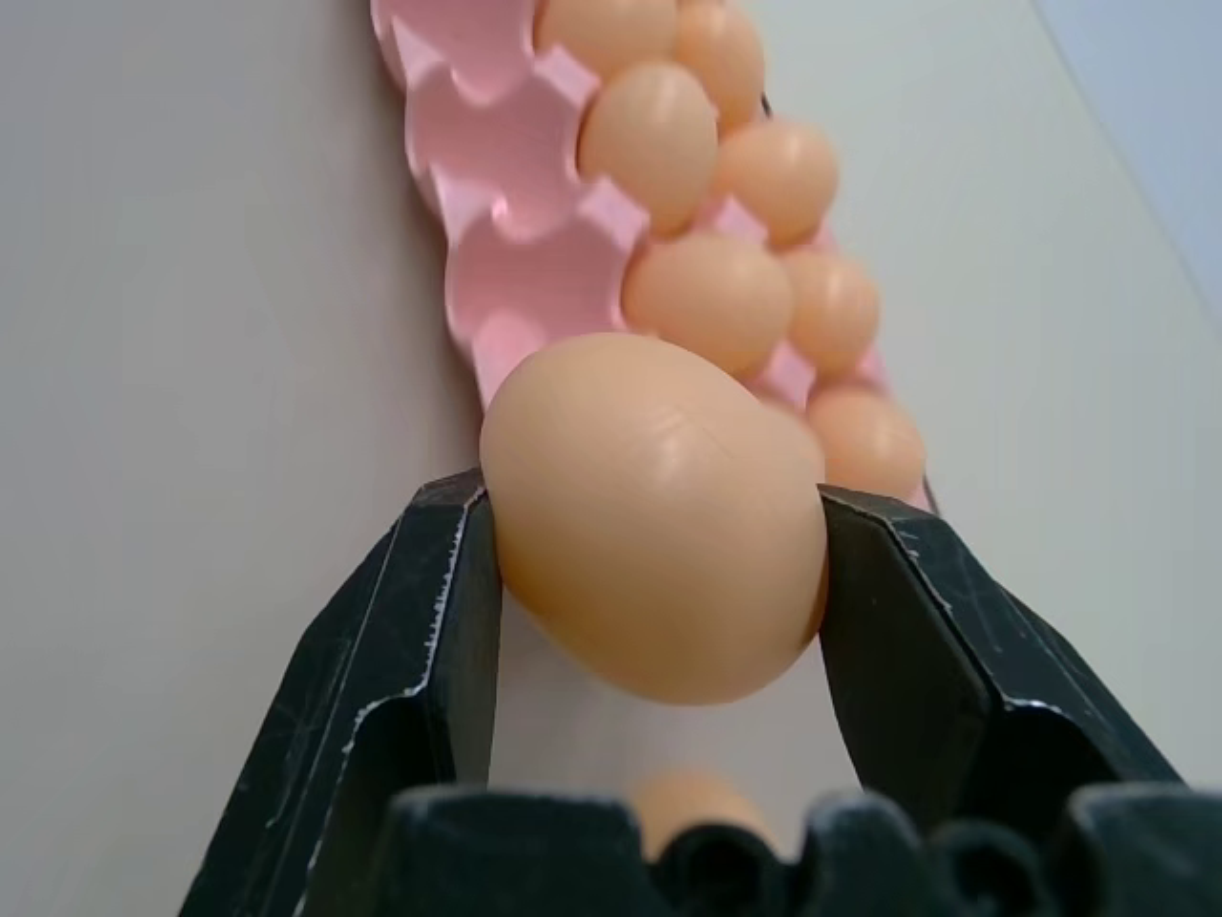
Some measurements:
**Question:** I'm about to grab the egg at pixel (655, 512). How wide is it? Measure in centimetres. Answer in JSON.
**Answer:** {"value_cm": 3.9}

